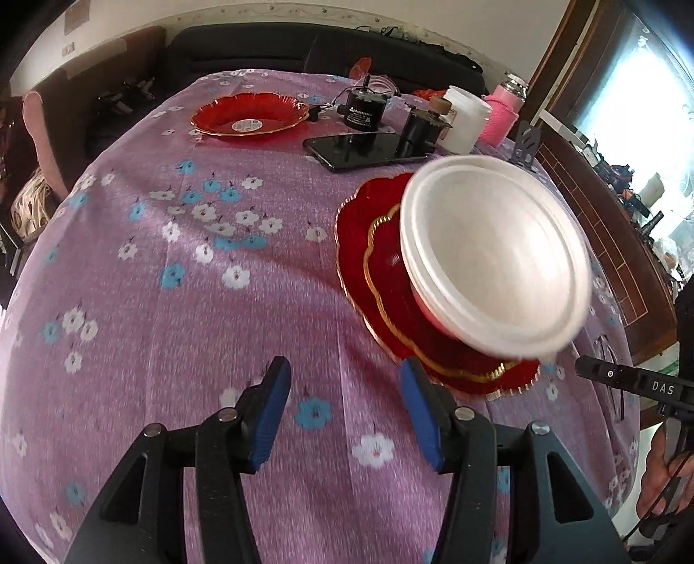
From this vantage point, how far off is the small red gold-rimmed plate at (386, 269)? approximately 18.9 cm
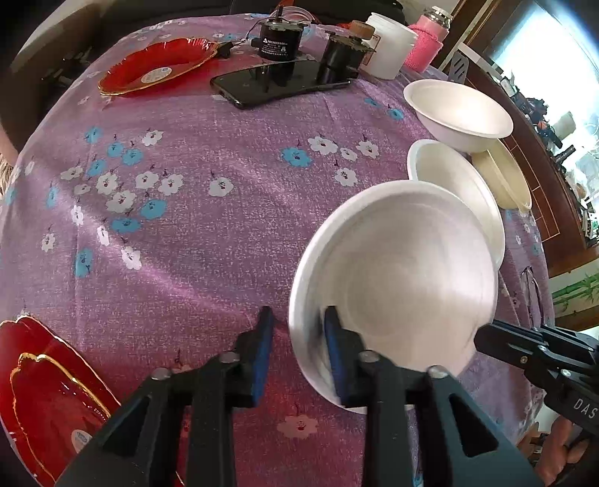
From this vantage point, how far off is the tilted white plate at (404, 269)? approximately 13.8 cm
